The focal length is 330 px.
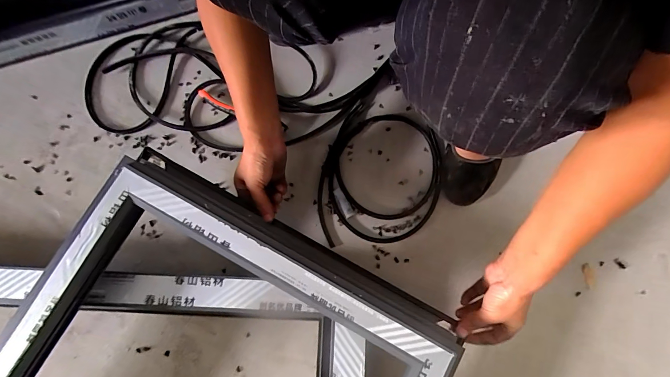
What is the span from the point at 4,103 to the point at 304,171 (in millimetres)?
576

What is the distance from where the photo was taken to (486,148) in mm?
217

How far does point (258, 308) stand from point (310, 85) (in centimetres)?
40.8

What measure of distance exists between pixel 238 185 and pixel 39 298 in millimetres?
269

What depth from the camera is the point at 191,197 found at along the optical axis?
432mm

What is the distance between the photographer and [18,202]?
559mm

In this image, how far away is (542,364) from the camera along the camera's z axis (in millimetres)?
537

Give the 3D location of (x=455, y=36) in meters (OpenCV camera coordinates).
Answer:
(0.064, -0.081, 0.175)

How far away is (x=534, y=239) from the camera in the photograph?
0.382 m

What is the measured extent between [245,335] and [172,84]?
0.475 m

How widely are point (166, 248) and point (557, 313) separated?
0.674 metres

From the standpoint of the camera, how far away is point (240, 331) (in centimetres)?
53.6

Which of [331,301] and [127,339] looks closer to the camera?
[331,301]

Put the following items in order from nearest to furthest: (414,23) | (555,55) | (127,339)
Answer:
(555,55) < (414,23) < (127,339)

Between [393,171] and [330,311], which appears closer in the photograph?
[330,311]

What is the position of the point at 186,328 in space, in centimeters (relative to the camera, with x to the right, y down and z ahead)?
(-24.5, 23.1, 53.8)

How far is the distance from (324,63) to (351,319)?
1.513 feet

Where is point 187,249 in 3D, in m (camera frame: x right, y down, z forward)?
(-0.253, 0.105, 0.561)

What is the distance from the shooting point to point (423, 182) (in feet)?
1.920

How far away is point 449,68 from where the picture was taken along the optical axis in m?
0.185

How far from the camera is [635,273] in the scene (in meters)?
0.560

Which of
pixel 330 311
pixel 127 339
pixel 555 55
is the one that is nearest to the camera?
pixel 555 55

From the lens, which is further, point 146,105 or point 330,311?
point 146,105
